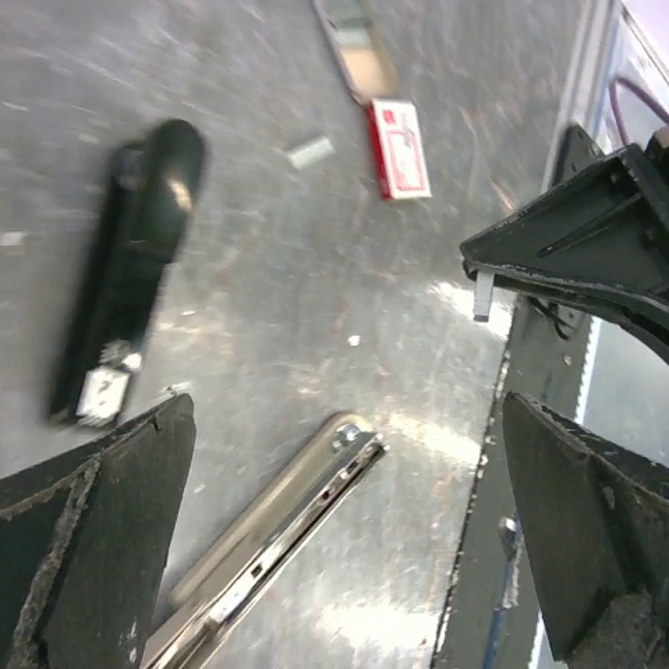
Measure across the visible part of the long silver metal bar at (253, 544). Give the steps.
Real span ≈ 3.7 cm
Opposite edges: (231, 525), (281, 568)
Apparent span = √((281 − 231)² + (568 − 525)²) = 66 px
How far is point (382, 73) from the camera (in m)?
0.397
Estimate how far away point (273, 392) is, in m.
0.331
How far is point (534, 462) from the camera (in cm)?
12.1
